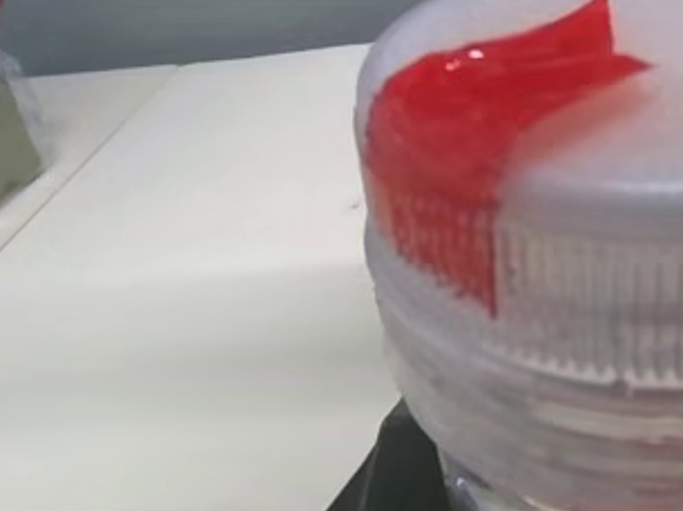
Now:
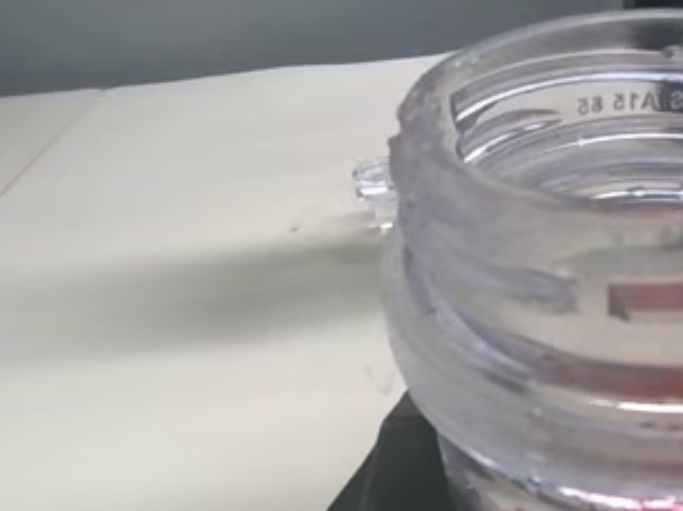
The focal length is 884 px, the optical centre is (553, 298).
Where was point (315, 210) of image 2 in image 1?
hidden
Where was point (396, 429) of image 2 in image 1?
on the gripper
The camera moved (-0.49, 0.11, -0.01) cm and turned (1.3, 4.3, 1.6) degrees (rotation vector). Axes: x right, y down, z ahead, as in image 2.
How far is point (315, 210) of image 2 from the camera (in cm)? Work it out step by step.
Same point in image 1: hidden, so can't triangulate
Depth ≈ 44.3 cm
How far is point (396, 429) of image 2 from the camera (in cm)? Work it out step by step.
Same point in image 1: it moves with the camera, so can't triangulate
Depth ≈ 7.3 cm
